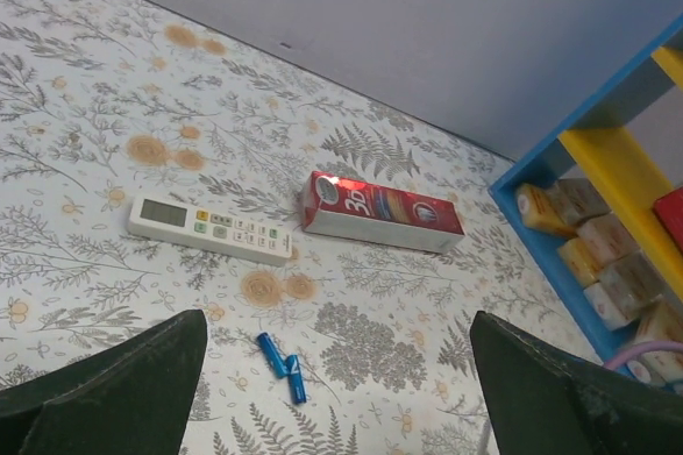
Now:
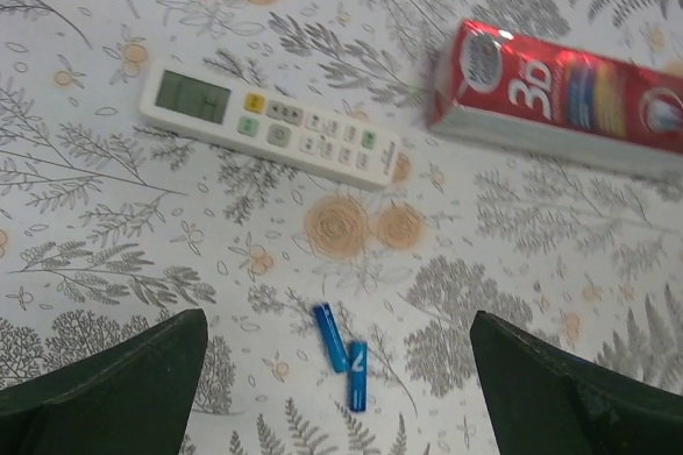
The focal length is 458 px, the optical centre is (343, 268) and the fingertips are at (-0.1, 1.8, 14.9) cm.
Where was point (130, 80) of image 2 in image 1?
[115, 209]
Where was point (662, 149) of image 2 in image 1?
[430, 228]
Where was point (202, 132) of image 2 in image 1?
[171, 232]
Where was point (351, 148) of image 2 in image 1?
[264, 237]
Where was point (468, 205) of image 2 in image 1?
[337, 272]
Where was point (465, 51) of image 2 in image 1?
[317, 186]
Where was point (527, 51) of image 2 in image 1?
[349, 186]
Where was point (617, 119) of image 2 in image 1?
[403, 215]
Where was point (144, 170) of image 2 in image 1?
[129, 260]
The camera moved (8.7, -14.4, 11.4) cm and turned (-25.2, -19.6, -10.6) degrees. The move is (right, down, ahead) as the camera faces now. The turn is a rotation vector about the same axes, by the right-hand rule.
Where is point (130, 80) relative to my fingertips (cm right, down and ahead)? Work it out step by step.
Match in image 1: (115, 209)
Lens distortion: small
With the camera's turn undone = (115, 209) rotated by (25.2, 19.6, 10.6) degrees = (301, -37)
Disparity in x = 301 - 130 = 171 px
Pixels from centre = 301 - 343 = -42 px
Depth = (focal length * move right - pixels from centre * move ahead) / disparity = (458 * 8.7 - (-42) * 11.4) / 171 = (3984.6 - (-478.8)) / 171 = 4463.4 / 171 = 26.1 cm
Right of the camera ≈ -12.3 cm
Down from the camera ≈ -10.8 cm
From the fingertips = (right, down, depth) - fingertips = (-12.3, -10.8, 26.1) - (-0.1, 1.8, 14.9) = (-12.2, -12.6, 11.2) cm
Would closing now pinch that exact spot? no
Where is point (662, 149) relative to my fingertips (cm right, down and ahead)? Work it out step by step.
Match in image 1: (430, 228)
Lens distortion: small
With the camera's turn undone = (430, 228) rotated by (25.2, 19.6, 10.6) degrees = (674, 17)
Disparity in y = 17 - 149 = -132 px
Pixels from centre = 17 - 268 = -251 px
Depth = (focal length * move down - pixels from centre * move ahead) / disparity = (458 * (-14.4) - (-251) * 11.4) / (-132) = (-6595.2 - (-2861.4)) / (-132) = -3733.8 / (-132) = 28.3 cm
Right of the camera ≈ 20.0 cm
Down from the camera ≈ -7.5 cm
From the fingertips = (right, down, depth) - fingertips = (20.0, -7.5, 28.3) - (-0.1, 1.8, 14.9) = (20.1, -9.3, 13.4) cm
Would closing now pinch that exact spot? no
